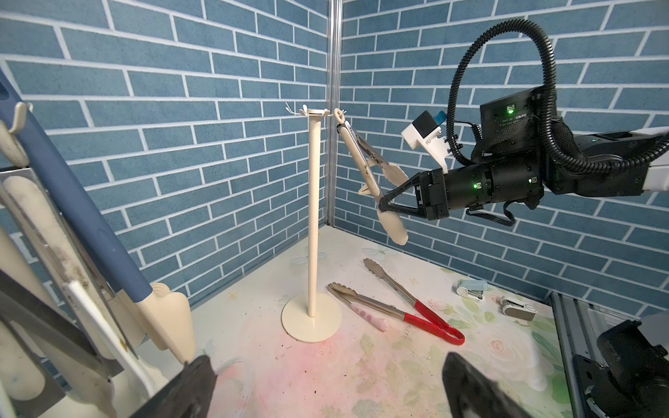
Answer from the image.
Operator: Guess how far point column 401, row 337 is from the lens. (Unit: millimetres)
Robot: 507 millimeters
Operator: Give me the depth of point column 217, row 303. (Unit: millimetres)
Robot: 563 millimeters
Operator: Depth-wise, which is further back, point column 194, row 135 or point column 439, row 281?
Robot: point column 439, row 281
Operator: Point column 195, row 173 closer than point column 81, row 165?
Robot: no
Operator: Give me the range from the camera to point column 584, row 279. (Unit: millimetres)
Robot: 601 millimeters
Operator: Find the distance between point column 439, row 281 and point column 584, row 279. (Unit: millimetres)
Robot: 348 millimeters
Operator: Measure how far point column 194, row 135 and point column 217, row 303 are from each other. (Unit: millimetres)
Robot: 360 millimeters
